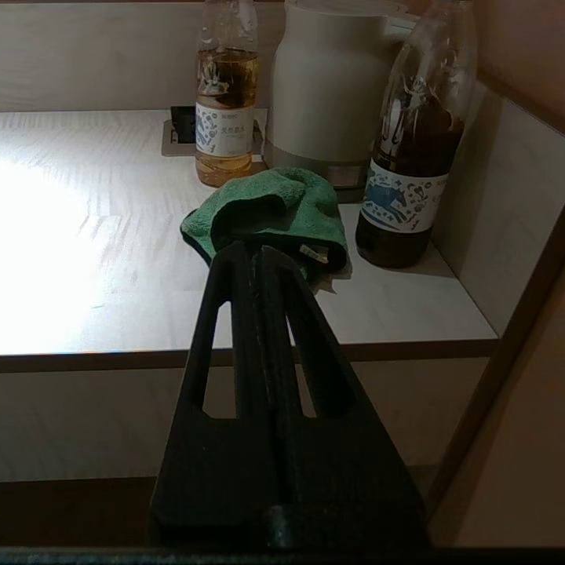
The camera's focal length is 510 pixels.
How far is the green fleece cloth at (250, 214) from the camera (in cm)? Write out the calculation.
Real size ≈ 13.6 cm
Opposite edges: (200, 206), (343, 231)
Size in pixels = √((343 − 200)² + (231 − 206)²) = 145 px
Depth = focal length × real size / size in pixels = 510 × 13.6 / 145 = 47.8 cm
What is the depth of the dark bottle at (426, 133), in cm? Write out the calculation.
Real size ≈ 6.0 cm
Opposite edges: (380, 122), (459, 141)
Size in pixels = √((459 − 380)² + (141 − 122)²) = 81 px
Depth = focal length × real size / size in pixels = 510 × 6.0 / 81 = 37.8 cm
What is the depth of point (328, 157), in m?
0.521
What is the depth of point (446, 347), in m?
0.394
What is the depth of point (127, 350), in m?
0.378
